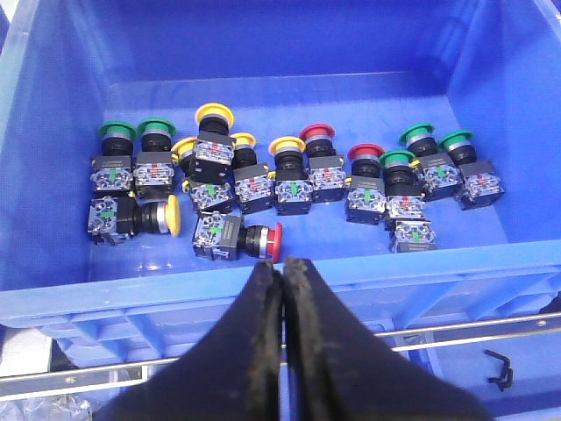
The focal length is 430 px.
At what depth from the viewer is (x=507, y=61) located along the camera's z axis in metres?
0.408

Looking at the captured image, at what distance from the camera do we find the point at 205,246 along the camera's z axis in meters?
0.376

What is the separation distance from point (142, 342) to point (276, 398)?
25.7 centimetres

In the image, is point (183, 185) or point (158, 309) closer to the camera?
point (158, 309)

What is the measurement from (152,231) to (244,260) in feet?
0.286

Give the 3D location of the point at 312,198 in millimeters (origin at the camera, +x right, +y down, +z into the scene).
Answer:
(31, 8, 427)

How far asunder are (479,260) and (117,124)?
343 millimetres

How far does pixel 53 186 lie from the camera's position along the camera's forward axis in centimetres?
32.5

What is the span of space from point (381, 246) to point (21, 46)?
33.7 cm

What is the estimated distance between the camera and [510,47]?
402mm

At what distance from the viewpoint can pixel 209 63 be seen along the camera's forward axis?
1.610ft

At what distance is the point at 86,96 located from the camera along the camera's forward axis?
41.8 centimetres

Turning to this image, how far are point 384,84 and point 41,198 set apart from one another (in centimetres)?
39.4

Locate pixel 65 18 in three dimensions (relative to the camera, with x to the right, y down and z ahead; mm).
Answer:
(-189, -150, 379)

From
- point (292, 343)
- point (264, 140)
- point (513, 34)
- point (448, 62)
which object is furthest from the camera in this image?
point (448, 62)

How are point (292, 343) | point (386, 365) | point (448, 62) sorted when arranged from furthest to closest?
1. point (448, 62)
2. point (292, 343)
3. point (386, 365)

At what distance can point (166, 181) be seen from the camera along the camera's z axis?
1.321 feet

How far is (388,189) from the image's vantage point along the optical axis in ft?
1.378

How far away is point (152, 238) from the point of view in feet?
1.312

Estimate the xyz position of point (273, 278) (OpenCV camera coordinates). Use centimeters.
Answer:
(-0.2, 2.4, 11.7)

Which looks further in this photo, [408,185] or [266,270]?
[408,185]

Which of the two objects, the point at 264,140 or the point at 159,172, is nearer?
the point at 159,172

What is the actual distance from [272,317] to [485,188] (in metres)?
0.381
